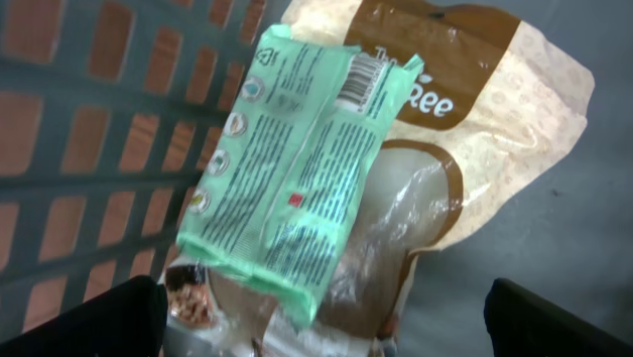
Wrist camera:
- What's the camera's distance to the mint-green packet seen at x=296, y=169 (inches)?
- 5.4 inches or so.
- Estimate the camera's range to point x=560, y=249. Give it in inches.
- I'd say 6.2 inches.
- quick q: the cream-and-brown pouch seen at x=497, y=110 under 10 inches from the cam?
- yes
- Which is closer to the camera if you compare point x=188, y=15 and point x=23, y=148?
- Point x=23, y=148, it seems.
